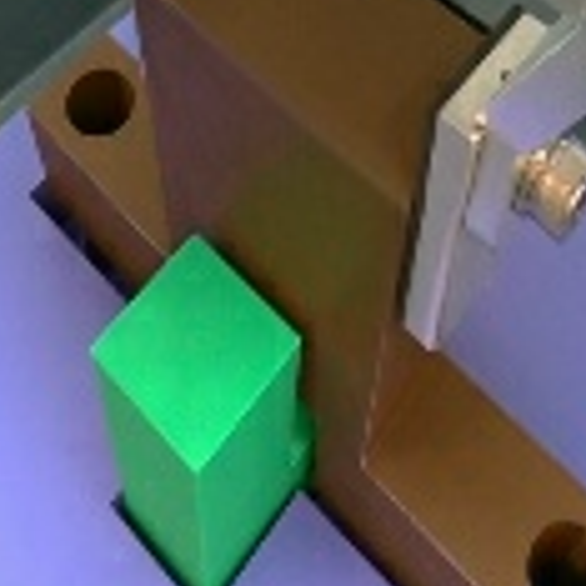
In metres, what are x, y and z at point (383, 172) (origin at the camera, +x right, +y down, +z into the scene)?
(0.013, -0.013, 0.116)

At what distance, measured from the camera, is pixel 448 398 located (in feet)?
0.595

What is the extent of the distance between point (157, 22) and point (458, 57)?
0.052 m

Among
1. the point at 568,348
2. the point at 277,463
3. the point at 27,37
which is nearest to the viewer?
the point at 277,463

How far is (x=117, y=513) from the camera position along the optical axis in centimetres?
19.8

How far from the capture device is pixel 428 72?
12.5 cm

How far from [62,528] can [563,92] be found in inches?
5.63

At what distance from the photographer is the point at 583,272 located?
23.5cm

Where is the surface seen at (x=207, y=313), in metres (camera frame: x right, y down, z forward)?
(-0.017, 0.003, 0.155)

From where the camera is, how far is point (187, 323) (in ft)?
0.505

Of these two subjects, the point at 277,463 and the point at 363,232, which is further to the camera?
the point at 277,463

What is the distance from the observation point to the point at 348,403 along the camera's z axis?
0.526 ft

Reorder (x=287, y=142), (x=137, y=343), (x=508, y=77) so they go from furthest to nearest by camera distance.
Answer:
(x=137, y=343), (x=287, y=142), (x=508, y=77)

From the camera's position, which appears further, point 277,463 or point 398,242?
point 277,463

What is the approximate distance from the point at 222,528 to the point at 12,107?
8.32 inches

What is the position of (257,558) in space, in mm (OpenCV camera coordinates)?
(-9, 49, 191)

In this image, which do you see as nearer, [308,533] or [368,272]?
[368,272]

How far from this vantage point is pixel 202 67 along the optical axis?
13.4 centimetres

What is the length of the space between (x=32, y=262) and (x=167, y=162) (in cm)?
8.0

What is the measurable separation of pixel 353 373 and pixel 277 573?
0.057 meters

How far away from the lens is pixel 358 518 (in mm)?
189

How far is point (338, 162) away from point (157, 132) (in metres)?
0.053

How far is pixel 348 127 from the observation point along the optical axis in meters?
0.120
